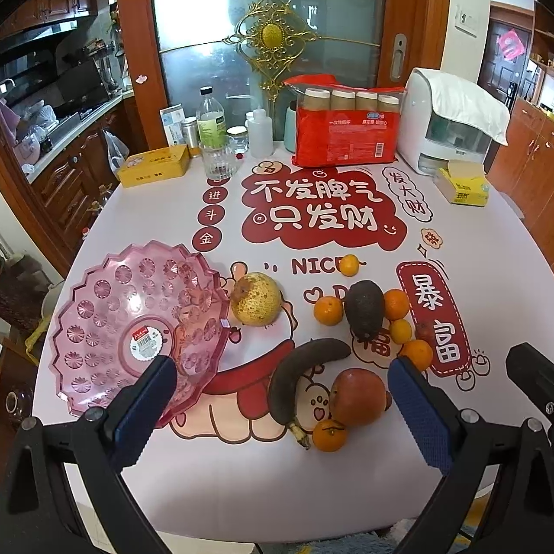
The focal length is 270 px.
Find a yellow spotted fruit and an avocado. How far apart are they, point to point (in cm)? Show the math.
Yellow spotted fruit: pixel (255, 298), depth ≈ 32.8 cm
Avocado: pixel (363, 302), depth ≈ 33.0 cm
Difference in the image plane ≈ 13.8 cm
Depth difference = 33.0 - 32.8 = 0.2 cm
Total distance = √(difference in the image plane² + depth difference²) = √(13.8² + 0.2²) = 13.8 cm
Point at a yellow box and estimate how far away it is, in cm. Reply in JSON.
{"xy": [162, 164], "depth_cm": 56.1}
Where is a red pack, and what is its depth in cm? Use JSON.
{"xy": [344, 125], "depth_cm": 51.7}
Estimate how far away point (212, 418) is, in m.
0.292
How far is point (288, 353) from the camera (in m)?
0.320
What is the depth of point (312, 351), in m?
0.316
